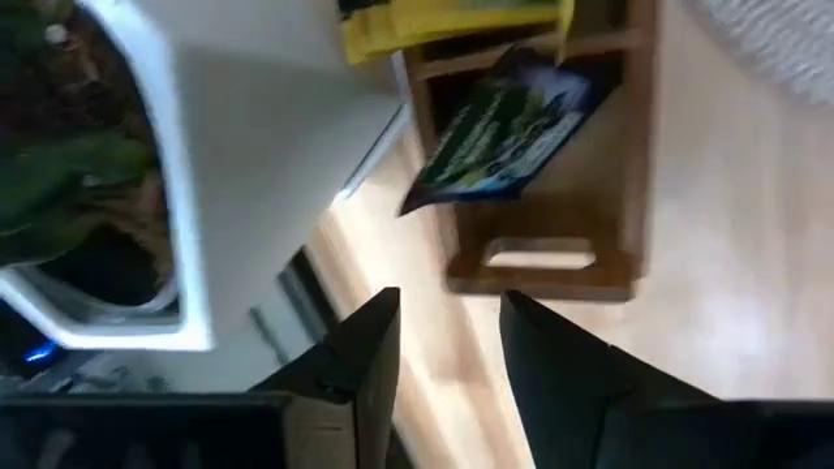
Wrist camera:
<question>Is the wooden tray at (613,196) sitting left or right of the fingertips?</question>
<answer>right</answer>
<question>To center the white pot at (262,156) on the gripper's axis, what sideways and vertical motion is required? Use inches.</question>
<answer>left: 1.9 in / up: 1.5 in</answer>
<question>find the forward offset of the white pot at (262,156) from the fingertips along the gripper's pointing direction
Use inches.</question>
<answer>0.3 in</answer>
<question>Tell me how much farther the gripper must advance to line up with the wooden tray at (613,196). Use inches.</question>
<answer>2.9 in</answer>
